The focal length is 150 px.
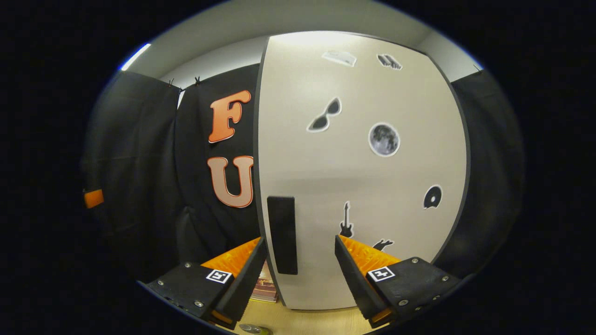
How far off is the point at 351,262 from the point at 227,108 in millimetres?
660

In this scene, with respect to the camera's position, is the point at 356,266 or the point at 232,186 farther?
the point at 232,186

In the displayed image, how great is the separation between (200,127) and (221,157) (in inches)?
8.22

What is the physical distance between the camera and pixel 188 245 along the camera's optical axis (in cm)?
39.1

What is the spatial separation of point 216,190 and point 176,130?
16.43 inches

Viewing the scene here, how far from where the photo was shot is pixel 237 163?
0.53 m

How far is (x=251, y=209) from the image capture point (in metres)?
0.55

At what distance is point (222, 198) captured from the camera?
55.1 cm

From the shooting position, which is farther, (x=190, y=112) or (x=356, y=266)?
(x=190, y=112)

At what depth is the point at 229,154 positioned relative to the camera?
535 mm

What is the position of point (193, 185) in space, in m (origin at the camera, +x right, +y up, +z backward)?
(-0.454, -0.072, -0.520)

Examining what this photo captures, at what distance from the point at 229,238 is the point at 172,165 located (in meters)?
0.44

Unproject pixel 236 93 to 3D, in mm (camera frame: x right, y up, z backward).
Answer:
(-270, 380, -520)

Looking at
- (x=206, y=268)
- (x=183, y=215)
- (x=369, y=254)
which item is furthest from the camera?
(x=183, y=215)

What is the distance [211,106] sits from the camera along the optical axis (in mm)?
524

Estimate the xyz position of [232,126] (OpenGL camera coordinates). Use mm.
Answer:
(-263, 199, -526)

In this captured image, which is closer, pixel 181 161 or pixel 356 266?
pixel 356 266

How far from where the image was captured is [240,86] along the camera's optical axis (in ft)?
1.71

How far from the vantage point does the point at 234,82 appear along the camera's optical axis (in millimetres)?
526

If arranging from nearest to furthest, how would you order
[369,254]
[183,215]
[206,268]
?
[206,268] < [369,254] < [183,215]

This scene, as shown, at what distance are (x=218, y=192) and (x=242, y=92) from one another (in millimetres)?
485

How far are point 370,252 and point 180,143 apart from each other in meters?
0.79

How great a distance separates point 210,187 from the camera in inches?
21.45
